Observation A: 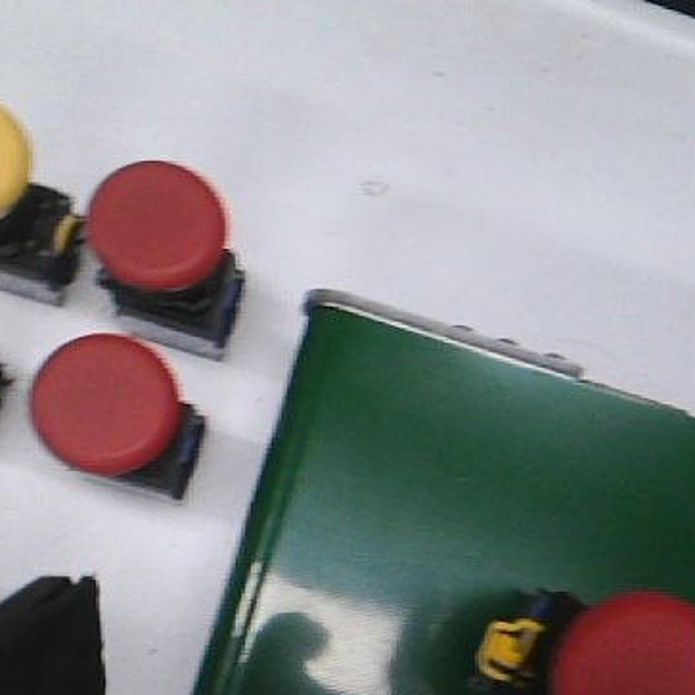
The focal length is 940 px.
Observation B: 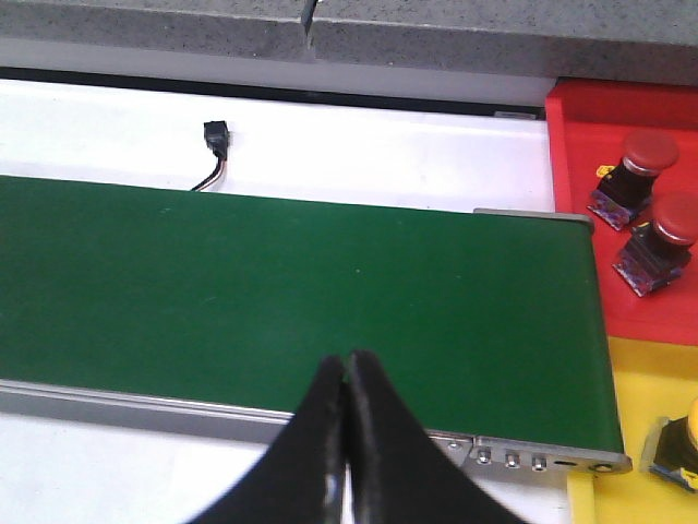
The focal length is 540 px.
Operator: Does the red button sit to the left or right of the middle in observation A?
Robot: left
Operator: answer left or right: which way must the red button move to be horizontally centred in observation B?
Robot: left
